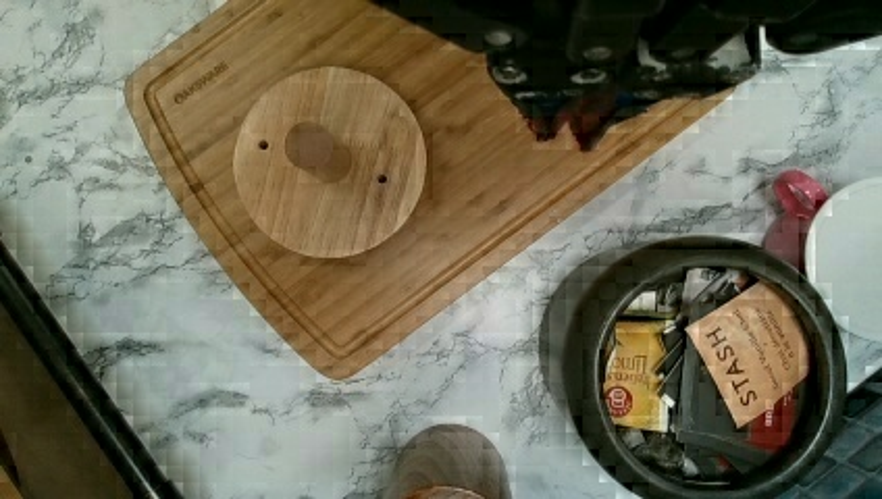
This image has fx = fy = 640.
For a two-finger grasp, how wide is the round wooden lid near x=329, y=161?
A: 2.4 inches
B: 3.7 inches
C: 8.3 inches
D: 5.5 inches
D
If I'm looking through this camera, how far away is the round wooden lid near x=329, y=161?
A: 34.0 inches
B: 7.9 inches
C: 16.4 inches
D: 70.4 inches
C
